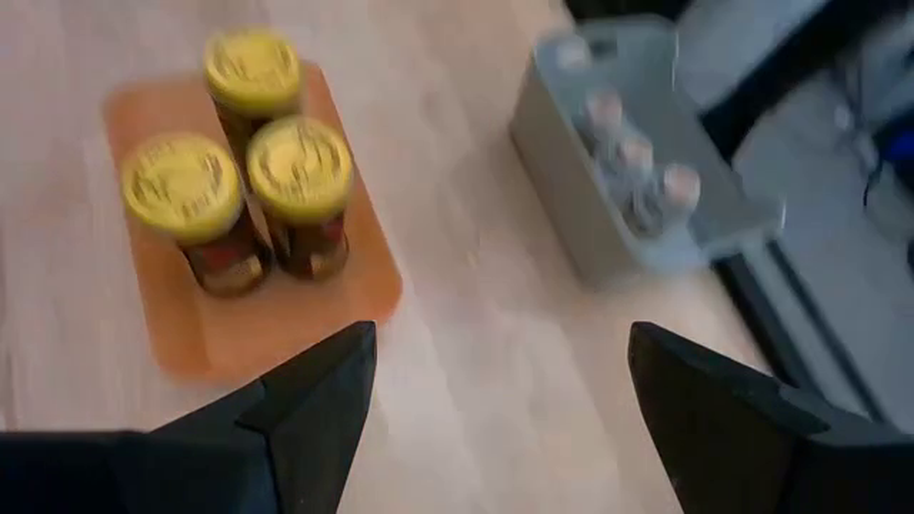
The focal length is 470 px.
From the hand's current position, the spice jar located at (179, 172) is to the left.
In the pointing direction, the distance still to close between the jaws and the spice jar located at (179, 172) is 114mm.
